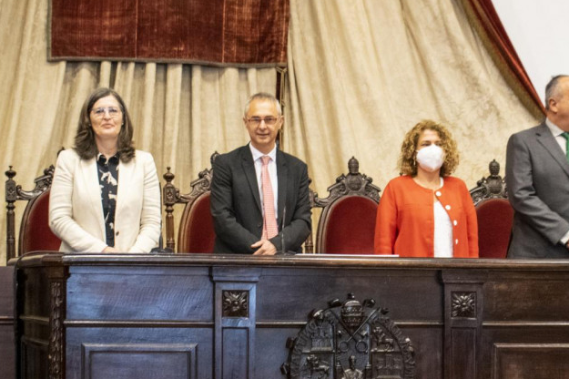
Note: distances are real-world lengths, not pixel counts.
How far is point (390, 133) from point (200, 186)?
1.40 m

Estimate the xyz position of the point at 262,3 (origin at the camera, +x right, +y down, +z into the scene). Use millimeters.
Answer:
(-112, -970, 6078)

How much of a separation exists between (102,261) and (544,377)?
1.49 metres

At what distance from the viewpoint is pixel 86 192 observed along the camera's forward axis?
4183 millimetres

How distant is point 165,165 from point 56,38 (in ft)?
2.72

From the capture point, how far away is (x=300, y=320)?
12.1 ft

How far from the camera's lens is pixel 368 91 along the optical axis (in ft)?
20.0

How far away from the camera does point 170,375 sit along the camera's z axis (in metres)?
3.62

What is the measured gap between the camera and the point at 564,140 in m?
4.61

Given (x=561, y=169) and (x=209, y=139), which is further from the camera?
(x=209, y=139)

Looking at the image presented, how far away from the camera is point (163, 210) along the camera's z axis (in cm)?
588

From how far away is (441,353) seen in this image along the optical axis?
376 cm

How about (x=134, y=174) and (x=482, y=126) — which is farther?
(x=482, y=126)

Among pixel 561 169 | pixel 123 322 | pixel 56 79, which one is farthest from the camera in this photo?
pixel 56 79

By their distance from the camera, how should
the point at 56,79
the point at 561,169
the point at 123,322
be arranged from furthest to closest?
the point at 56,79 → the point at 561,169 → the point at 123,322

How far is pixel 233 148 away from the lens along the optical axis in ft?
19.8

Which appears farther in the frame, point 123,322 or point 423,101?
point 423,101

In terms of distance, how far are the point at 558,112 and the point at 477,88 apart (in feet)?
5.66

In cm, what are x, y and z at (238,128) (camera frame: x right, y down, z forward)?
(-23, -31, 603)

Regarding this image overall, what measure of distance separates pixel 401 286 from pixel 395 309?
0.26 feet

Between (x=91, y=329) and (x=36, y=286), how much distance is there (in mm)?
404

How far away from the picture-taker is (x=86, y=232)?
4129mm

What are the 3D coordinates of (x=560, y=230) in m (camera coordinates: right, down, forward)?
(1.05, 0.15, 4.36)
